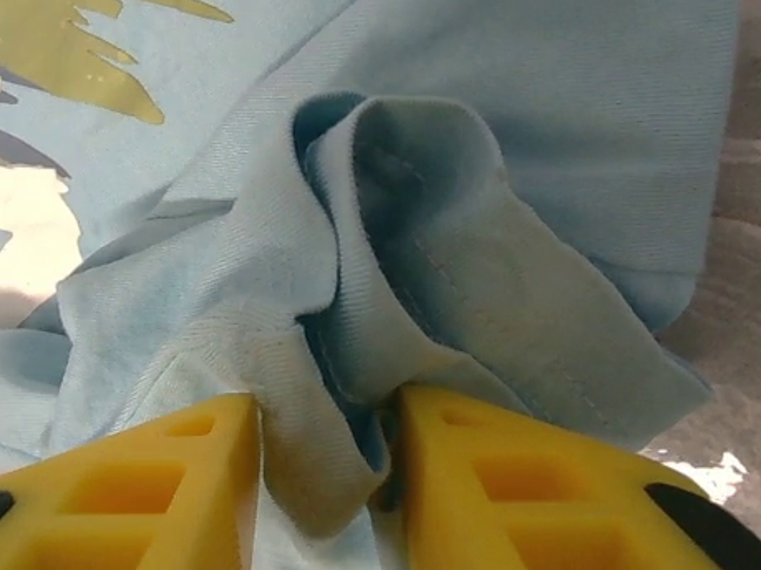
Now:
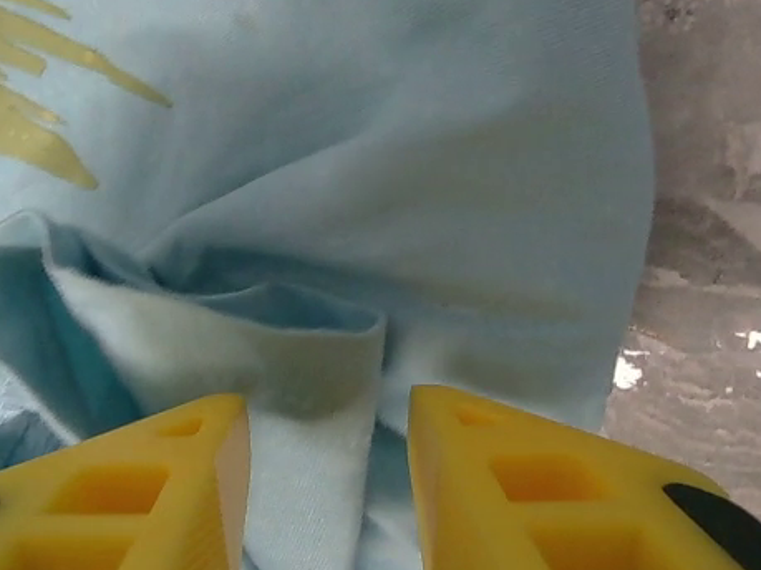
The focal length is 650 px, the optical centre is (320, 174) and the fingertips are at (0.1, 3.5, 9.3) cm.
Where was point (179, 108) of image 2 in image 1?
[239, 22]
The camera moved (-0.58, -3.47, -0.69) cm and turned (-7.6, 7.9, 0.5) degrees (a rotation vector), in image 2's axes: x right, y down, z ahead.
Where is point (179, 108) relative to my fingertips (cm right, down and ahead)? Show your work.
Match in image 1: (239, 22)
Lens distortion: small
With the camera's turn undone = (239, 22) rotated by (7.6, -7.9, -0.5) degrees = (138, -77)
Parallax in y = -77 - 108 = -185 px
Pixels from centre = -77 - 174 = -251 px
Depth = (focal length * move down - pixels from centre * move ahead) / parallax = (650 * (-3.47) - (-251) * (-0.69)) / (-185) = (-2255.5 - 173.19) / (-185) = -2428.69 / (-185) = 13.1 cm
Right of the camera = (x - centre x) * depth / focal length = (179 - 320) * 13.1 / 650 = -2.8 cm
Down from the camera = (y - centre y) * depth / focal length = (108 - 174) * 13.1 / 650 = -1.3 cm
From the fingertips = (right, down, depth) - fingertips = (-2.8, -1.3, 13.1) - (0.1, 3.5, 9.3) = (-2.9, -4.8, 3.8) cm
Between the fingers? no
